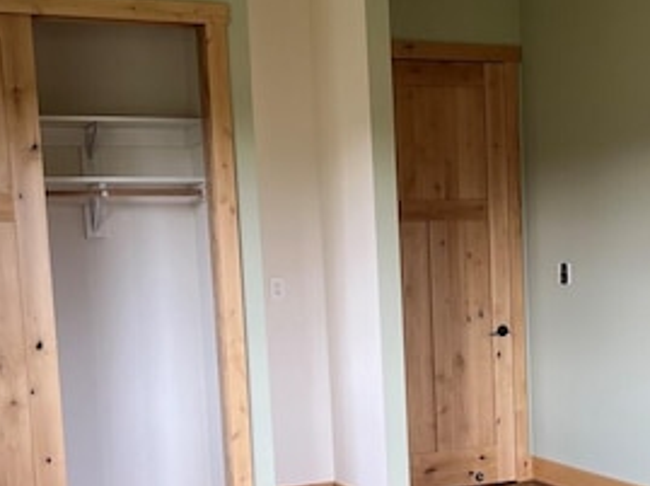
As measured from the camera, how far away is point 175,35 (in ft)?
17.9

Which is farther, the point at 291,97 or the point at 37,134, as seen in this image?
the point at 291,97

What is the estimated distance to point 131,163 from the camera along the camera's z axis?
211 inches

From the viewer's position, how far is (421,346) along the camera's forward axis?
5982 millimetres

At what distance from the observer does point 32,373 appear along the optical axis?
4.52m

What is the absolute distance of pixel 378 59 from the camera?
5153 mm

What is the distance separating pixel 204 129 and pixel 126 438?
156 cm

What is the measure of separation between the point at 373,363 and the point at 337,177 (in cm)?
96

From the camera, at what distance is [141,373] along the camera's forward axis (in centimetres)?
539

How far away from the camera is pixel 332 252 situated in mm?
5605

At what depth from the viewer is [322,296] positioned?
576cm

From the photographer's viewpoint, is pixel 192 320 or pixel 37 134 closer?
pixel 37 134

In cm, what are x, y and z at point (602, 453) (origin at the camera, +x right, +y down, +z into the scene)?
(145, 109, 550)

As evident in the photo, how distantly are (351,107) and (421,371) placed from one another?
1564 millimetres

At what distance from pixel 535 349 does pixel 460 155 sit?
3.82ft

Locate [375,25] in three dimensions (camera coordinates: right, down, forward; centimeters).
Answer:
(24, -99, 516)

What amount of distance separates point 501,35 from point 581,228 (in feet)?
4.02

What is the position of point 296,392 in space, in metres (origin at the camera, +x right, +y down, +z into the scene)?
(-0.15, 0.79, 5.70)

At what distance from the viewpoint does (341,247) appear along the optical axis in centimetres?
546

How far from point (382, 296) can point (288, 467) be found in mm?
1188
